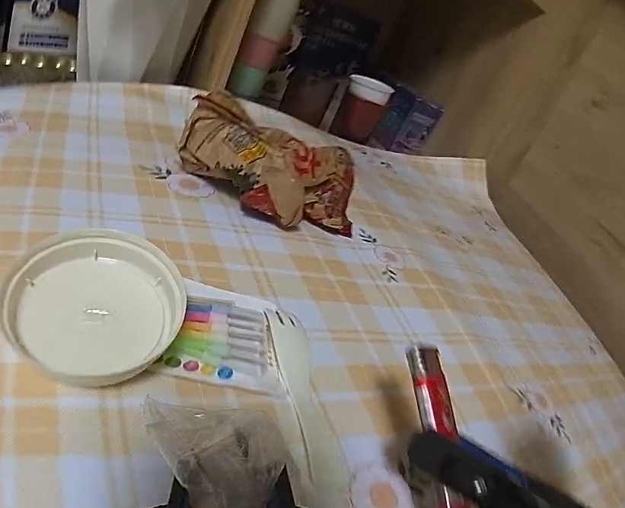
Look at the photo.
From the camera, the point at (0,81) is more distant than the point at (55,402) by 13 inches.
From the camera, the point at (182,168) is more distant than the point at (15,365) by 8 inches.
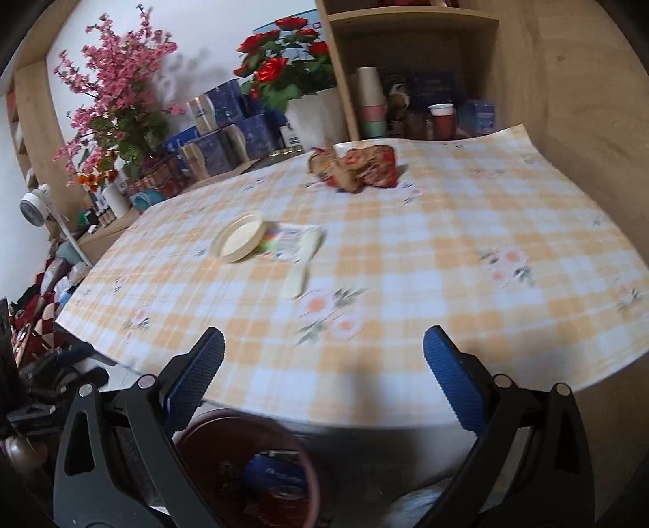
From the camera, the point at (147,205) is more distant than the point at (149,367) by 23 inches.
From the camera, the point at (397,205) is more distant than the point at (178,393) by 11 inches.
